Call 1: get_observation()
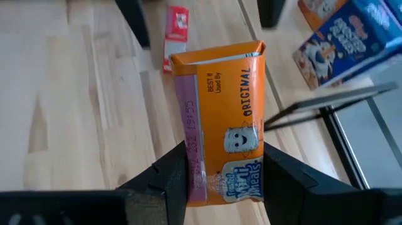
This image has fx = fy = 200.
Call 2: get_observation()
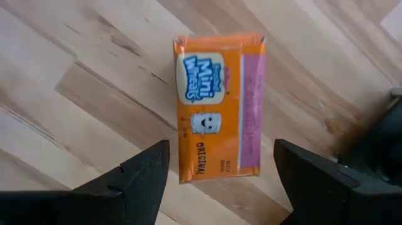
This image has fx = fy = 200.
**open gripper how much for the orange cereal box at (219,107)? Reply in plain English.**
The width across the orange cereal box at (219,107) works out to 4.0 centimeters.

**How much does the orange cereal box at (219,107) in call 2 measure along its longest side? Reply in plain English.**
End to end, the orange cereal box at (219,107) in call 2 spans about 6.8 centimeters.

